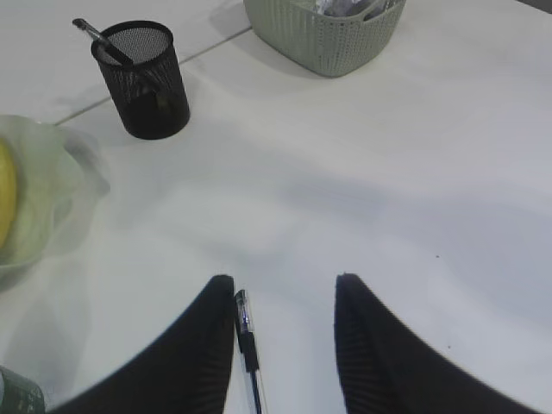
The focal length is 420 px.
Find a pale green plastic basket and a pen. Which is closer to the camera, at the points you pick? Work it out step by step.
Pale green plastic basket: pixel (332, 47), depth ~ 51.7 cm
Pen: pixel (244, 325), depth ~ 35.2 cm
Depths: 35.2 < 51.7
Closer to the camera: pen
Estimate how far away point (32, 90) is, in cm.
55.7
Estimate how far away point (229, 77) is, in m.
0.569
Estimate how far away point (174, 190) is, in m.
0.450
